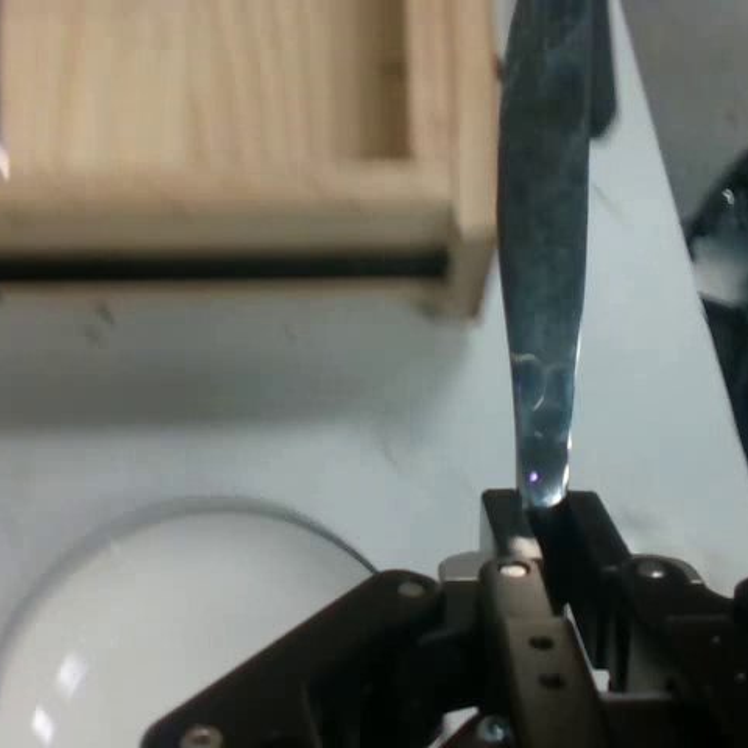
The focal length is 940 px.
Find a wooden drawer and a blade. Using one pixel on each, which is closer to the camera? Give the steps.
Wooden drawer: pixel (200, 141), depth ≈ 44.9 cm
Blade: pixel (546, 69), depth ≈ 17.1 cm
Depths: 17.1 < 44.9
Answer: blade
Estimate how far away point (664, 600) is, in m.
0.128
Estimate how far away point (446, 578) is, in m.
0.145
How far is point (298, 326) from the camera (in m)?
0.424
